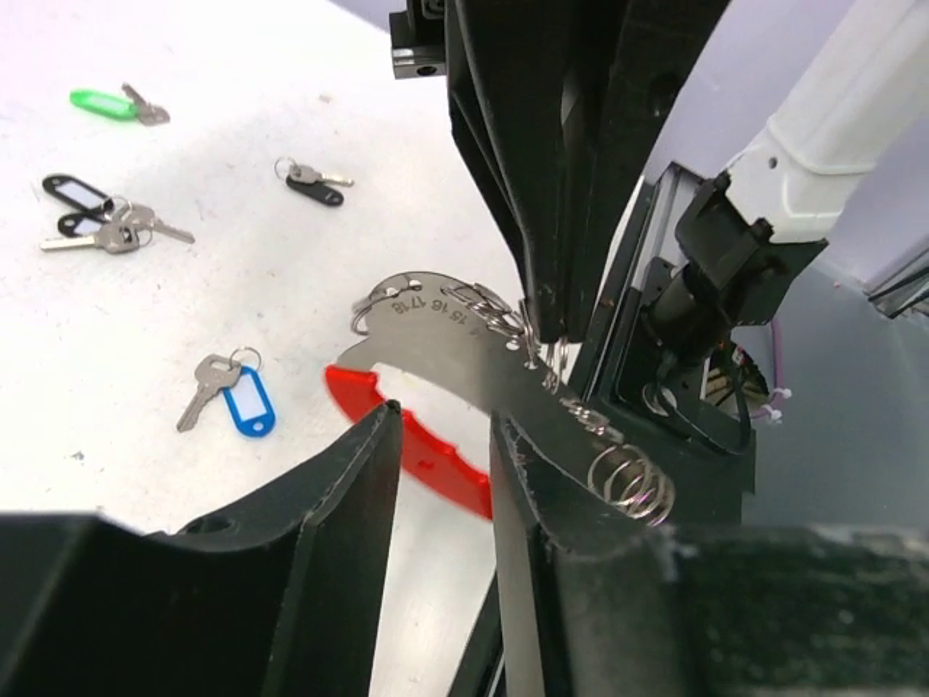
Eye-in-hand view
I need the width of the blue tag at <247, 400>. Answer in cm. No need to be exact.

2

depth of the blue tag at <247, 400>
Answer in cm. No need to be exact.

33

I want to know how far the green tag at <108, 105> is from the camera. Answer in cm. No need to be exact.

44

